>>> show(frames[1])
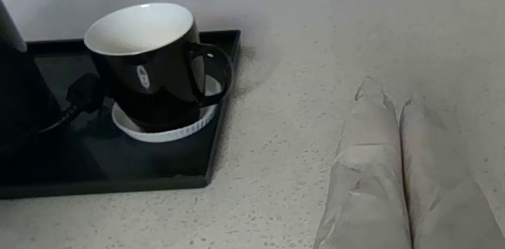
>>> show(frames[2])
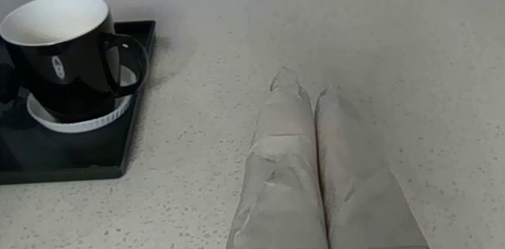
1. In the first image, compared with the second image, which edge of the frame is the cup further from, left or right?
left
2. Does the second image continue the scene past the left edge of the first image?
no
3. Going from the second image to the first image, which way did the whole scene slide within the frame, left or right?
right
